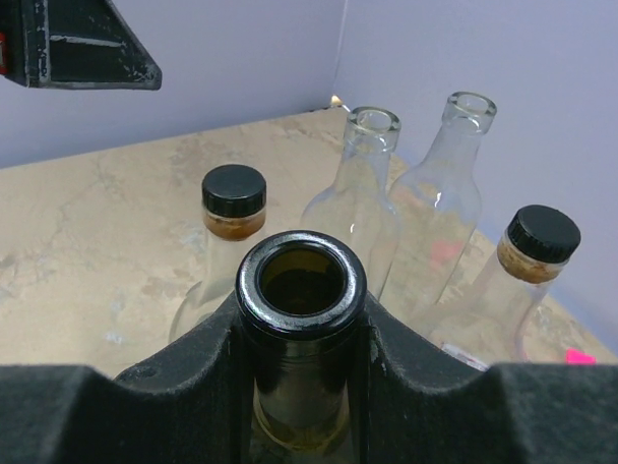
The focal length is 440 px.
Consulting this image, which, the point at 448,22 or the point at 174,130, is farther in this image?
the point at 174,130

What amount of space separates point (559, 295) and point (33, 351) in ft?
1.82

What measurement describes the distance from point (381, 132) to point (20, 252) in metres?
0.44

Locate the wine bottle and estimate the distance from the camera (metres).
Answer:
(301, 286), 0.119 metres

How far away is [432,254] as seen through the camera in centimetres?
32.6

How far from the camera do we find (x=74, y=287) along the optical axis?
452 mm

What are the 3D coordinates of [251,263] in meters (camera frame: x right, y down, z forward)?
(-0.014, 0.007, 0.106)

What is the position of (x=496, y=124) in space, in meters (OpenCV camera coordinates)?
(0.223, -0.128, 0.529)

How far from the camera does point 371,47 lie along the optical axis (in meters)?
0.70

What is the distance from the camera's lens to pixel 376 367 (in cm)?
7.6

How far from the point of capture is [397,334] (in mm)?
95

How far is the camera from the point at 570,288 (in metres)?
0.49

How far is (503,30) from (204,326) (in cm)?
51.7

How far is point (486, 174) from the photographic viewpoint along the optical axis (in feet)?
1.83

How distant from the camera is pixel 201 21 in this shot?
63.7 centimetres

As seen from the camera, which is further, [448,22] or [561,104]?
[448,22]

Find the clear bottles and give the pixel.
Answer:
(370, 194)

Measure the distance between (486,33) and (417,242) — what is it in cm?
32.9

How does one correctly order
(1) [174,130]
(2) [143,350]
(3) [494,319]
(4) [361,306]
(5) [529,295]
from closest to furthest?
(4) [361,306] < (5) [529,295] < (3) [494,319] < (2) [143,350] < (1) [174,130]
